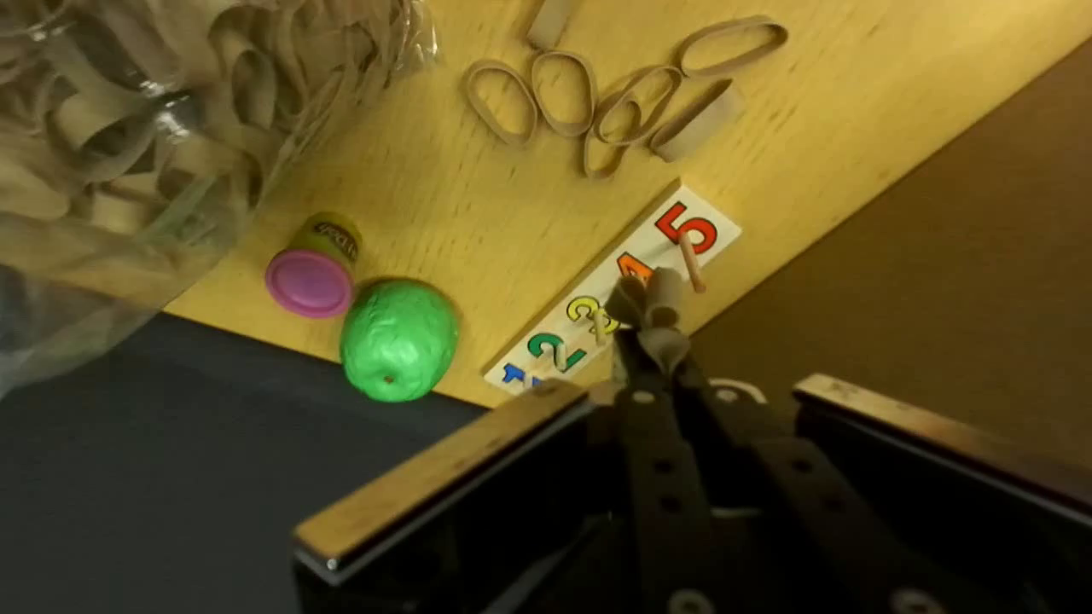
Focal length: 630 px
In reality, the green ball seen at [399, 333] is 73 mm wide.
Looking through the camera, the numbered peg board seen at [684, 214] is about 374 mm away.
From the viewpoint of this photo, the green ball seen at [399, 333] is 386 mm away.
